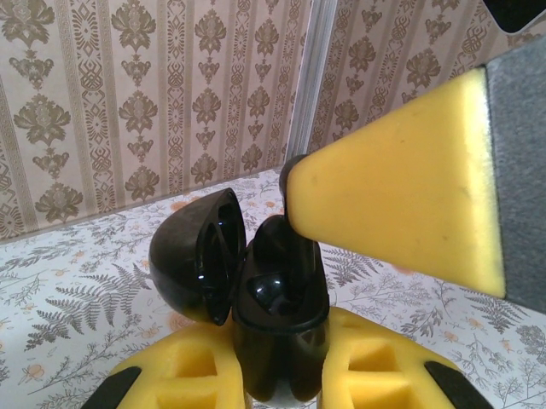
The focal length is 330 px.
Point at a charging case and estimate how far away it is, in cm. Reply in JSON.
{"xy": [277, 298], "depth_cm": 8.0}
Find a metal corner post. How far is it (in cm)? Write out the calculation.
Pixel: (316, 77)
Edge pixels: (299, 78), (321, 82)
Span in the image = sqrt((321 - 299)^2 + (82 - 78)^2) = 22 px
Physical span ≈ 5.4 cm
Depth = focal length * physical span / span in the image = 330 * 5.4 / 22 = 81.0 cm
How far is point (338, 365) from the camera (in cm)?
7.0
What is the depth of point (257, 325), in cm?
7.1
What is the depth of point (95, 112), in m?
0.518
